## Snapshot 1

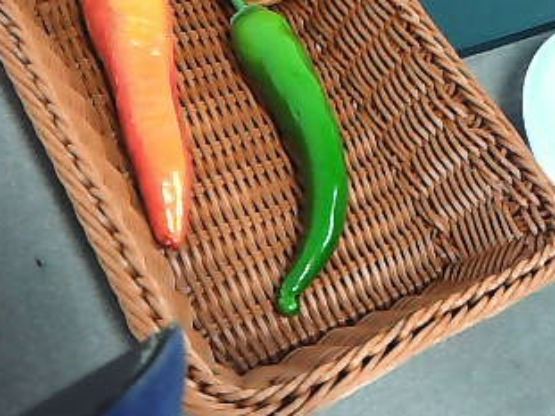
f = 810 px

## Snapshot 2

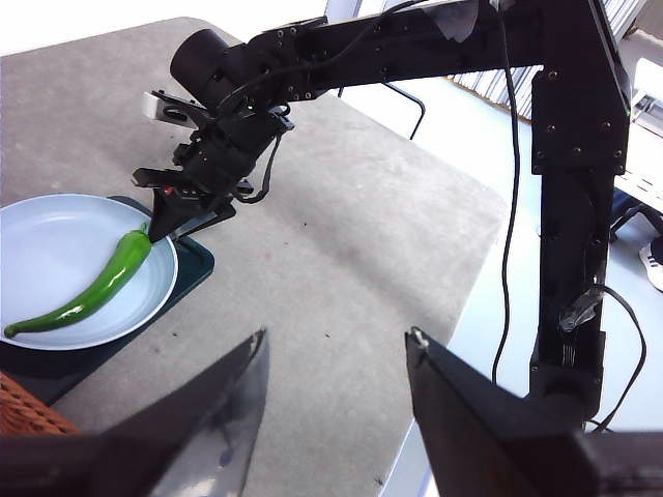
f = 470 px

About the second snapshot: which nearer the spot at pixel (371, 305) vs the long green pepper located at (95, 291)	the long green pepper located at (95, 291)
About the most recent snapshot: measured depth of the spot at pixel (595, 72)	12.6 inches
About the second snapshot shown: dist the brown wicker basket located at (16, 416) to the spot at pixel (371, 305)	15.0 inches
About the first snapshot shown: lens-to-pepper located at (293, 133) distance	15.3 inches
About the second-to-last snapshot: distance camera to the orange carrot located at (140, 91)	14.8 inches
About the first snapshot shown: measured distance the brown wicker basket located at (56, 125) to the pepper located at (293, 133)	4.3 inches
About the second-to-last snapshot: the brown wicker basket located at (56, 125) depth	13.2 inches
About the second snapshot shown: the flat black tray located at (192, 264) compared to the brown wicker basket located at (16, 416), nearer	the brown wicker basket
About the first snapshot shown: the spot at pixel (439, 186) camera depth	15.6 inches
